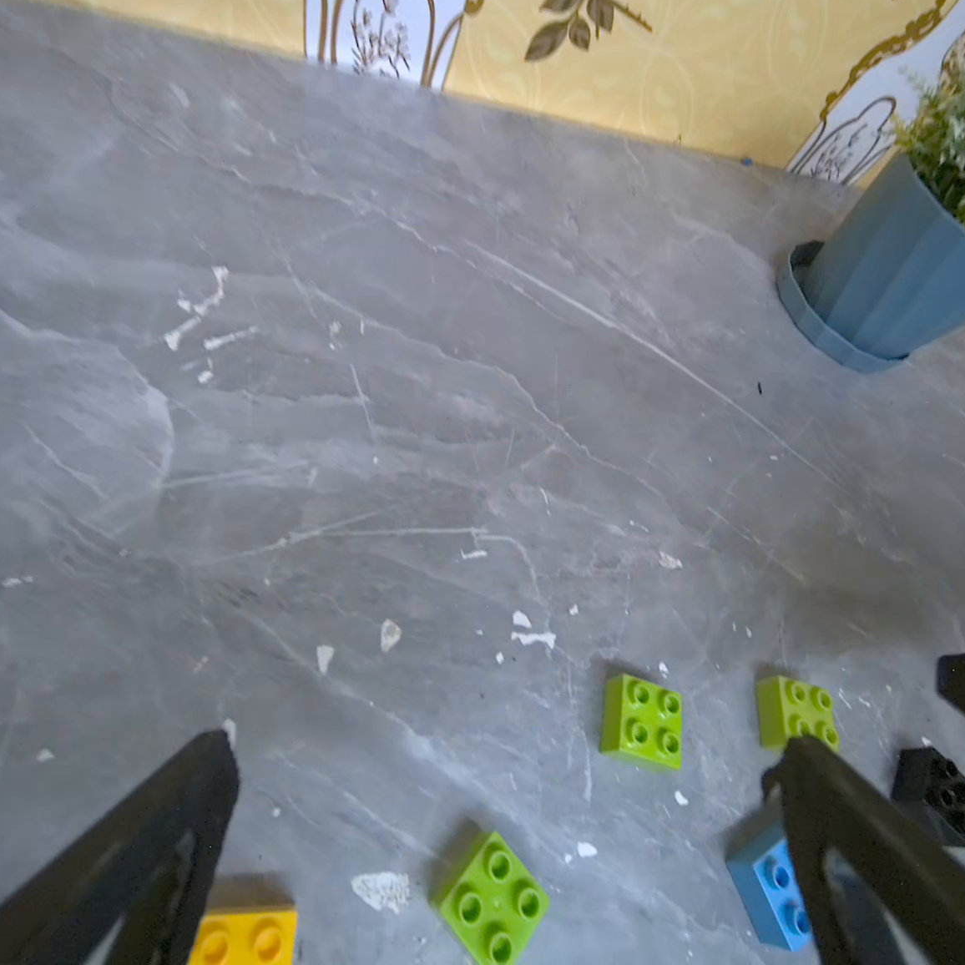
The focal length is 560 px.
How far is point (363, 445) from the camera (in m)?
0.30
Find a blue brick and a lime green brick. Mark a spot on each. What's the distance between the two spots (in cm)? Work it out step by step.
Blue brick: at (761, 862), depth ≈ 24.6 cm
Lime green brick: at (795, 705), depth ≈ 29.0 cm
Difference across the image ≈ 6.0 cm
Depth difference = 29.0 - 24.6 = 4.4 cm
Distance = √(difference across the image² + depth difference²) = √(6.0² + 4.4²) = 7.4 cm
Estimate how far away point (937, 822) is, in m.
0.27
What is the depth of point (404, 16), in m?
0.46
